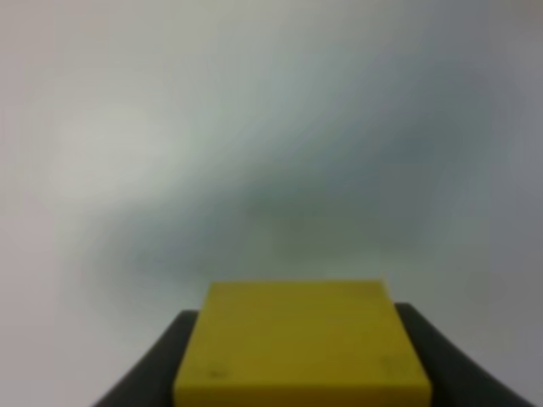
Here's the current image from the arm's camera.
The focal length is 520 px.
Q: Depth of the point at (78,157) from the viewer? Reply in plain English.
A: Looks like 13.3 cm.
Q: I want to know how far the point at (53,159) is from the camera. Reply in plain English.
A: Maybe 13.3 cm.
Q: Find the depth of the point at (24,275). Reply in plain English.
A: 13.9 cm or so.
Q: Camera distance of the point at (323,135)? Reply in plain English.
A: Depth: 13.5 cm.
